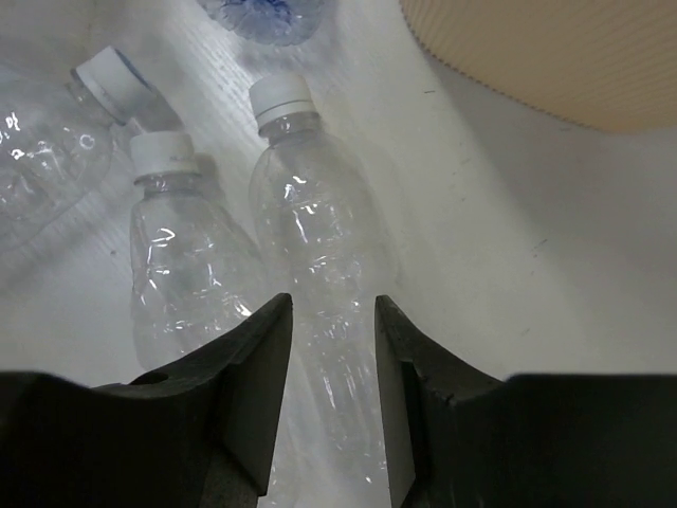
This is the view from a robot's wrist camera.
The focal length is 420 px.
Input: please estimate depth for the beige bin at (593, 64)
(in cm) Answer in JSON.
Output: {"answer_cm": 18.1}
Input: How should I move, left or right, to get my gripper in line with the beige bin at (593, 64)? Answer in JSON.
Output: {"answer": "right"}
